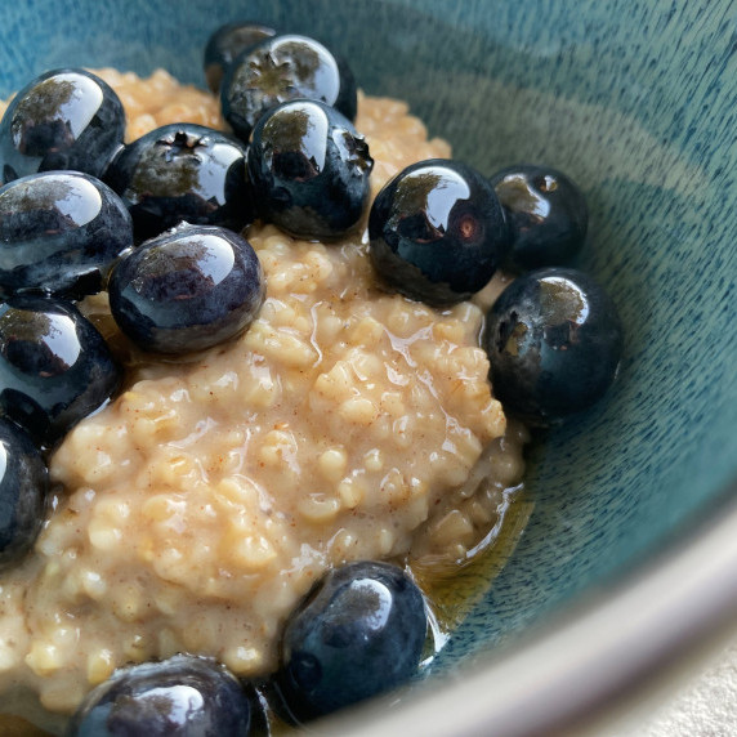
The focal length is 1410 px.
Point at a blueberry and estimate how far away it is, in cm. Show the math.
Pixel: (165, 702)
Edges: (77, 709), (245, 696)
Size in pixels = √((245 − 77)² + (709 − 696)²) = 169 px
True size ≈ 1.6 cm
Depth = focal length × true size / size in pixels = 1410 × 1.6 / 169 = 13.3 cm
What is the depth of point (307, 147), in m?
0.149
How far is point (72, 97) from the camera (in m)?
0.156
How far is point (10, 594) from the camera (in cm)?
14.1
